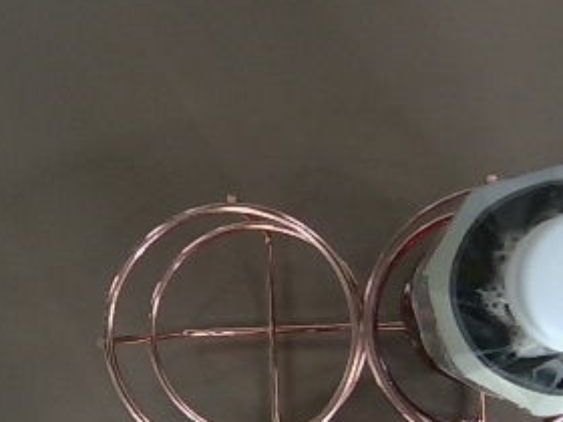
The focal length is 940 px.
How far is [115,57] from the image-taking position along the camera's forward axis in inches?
17.87

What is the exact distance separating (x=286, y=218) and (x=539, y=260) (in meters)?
0.225

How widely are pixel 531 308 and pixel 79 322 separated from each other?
11.01 inches

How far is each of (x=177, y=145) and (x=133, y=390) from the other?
117 millimetres

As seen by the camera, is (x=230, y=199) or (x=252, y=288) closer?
(x=230, y=199)

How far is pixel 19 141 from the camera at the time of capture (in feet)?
1.487

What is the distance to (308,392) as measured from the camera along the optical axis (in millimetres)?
416

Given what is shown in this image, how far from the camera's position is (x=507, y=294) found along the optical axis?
0.205 metres

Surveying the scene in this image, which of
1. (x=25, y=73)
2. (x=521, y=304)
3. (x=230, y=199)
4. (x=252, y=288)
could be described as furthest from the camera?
(x=25, y=73)

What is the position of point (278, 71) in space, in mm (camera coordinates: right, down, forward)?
(-2, -64, 443)

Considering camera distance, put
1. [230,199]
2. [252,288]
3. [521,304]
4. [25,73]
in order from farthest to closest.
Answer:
[25,73], [252,288], [230,199], [521,304]

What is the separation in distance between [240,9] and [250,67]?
28 millimetres

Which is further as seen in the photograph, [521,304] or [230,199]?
[230,199]

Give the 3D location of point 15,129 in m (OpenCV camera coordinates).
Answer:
(-0.130, -0.040, 0.455)

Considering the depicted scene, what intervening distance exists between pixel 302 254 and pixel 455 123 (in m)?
0.088

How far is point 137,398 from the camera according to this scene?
426mm

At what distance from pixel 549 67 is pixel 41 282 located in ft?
0.817

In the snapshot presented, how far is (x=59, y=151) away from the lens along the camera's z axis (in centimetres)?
45.0

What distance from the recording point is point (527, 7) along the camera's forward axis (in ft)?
1.424

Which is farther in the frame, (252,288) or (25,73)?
(25,73)

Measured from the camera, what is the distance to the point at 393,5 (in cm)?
44.2

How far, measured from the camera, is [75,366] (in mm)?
432

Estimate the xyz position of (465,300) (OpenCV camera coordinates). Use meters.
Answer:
(0.045, 0.022, 0.235)
